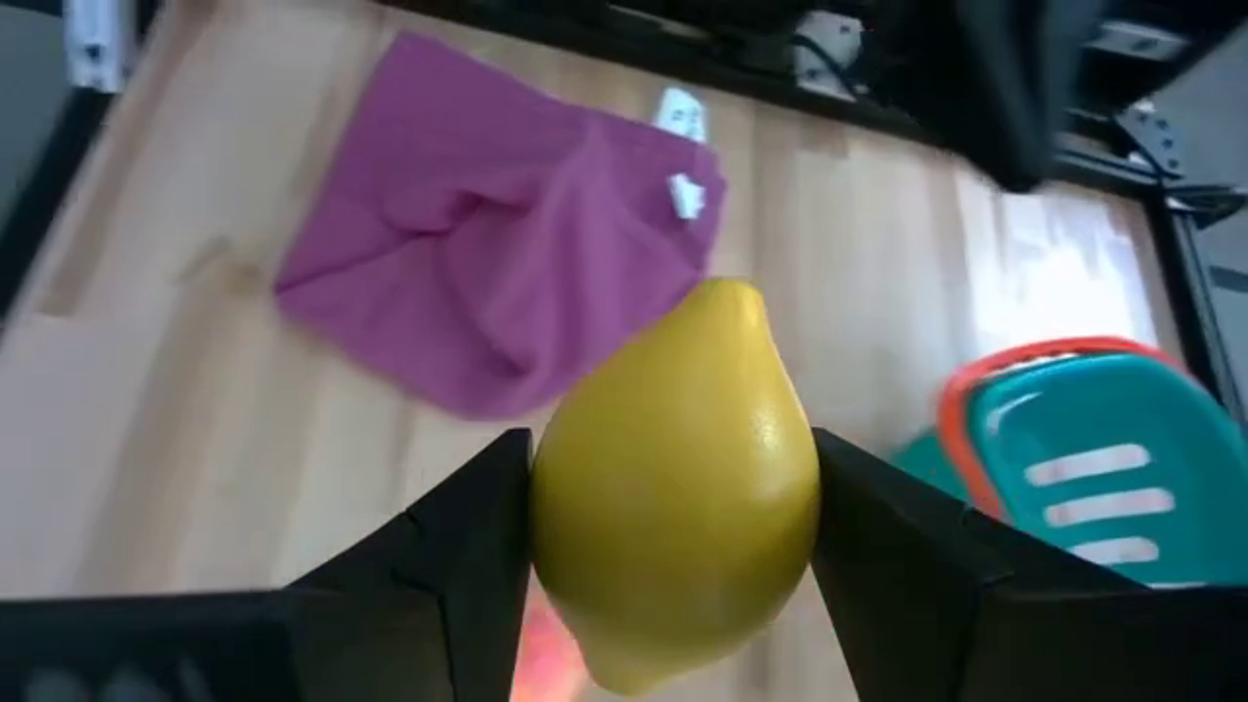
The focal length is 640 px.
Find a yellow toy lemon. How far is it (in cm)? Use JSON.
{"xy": [673, 517], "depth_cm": 8.3}
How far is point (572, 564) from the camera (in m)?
0.09
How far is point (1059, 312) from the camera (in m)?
0.46
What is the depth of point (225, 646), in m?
0.03
